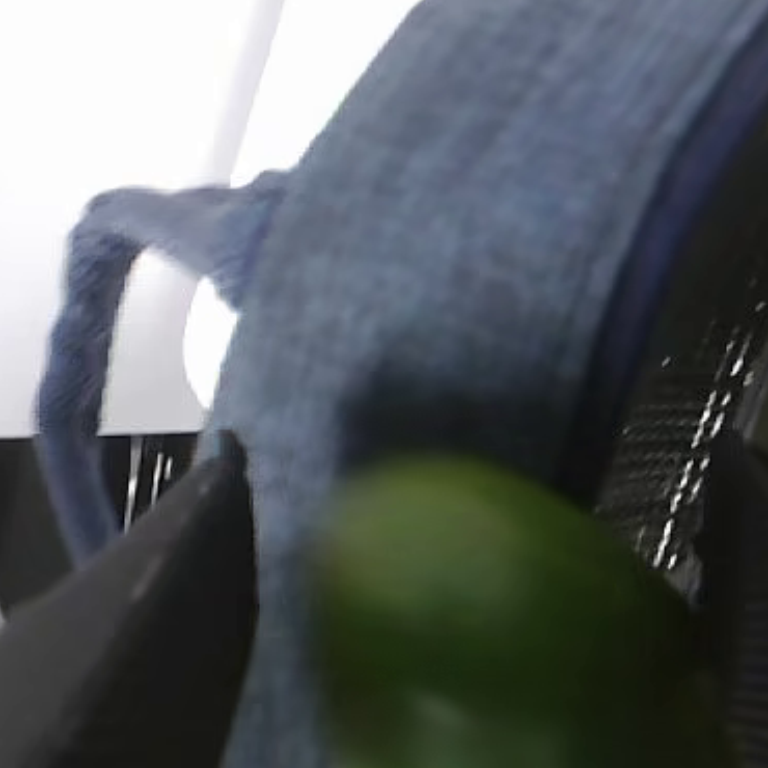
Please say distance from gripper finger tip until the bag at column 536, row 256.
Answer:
about 3.3 cm
